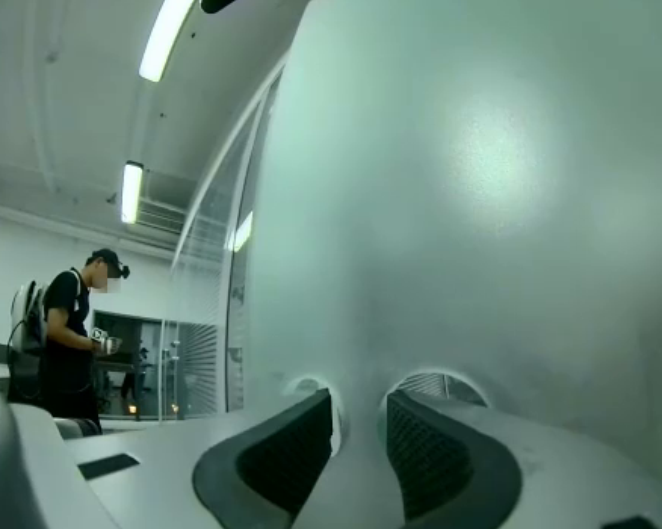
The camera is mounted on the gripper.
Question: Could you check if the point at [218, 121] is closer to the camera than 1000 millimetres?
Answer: No.

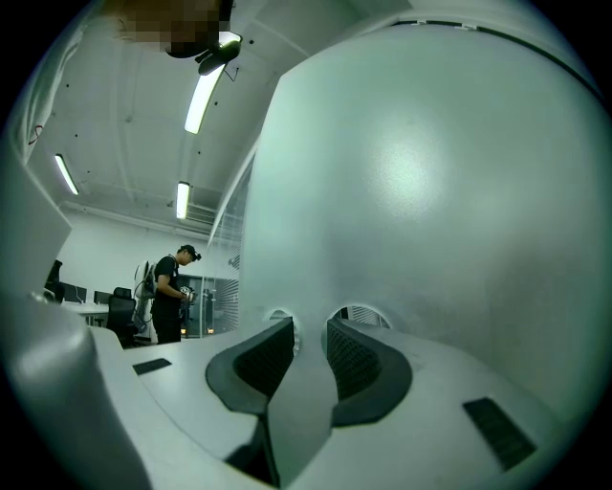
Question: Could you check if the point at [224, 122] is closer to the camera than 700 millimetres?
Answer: No.

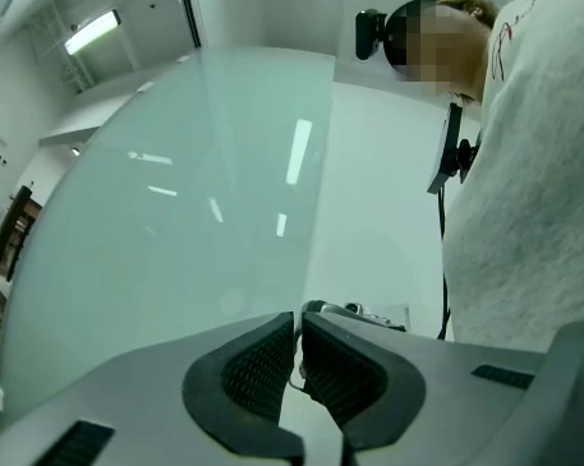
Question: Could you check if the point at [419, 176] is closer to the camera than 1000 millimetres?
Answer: Yes.

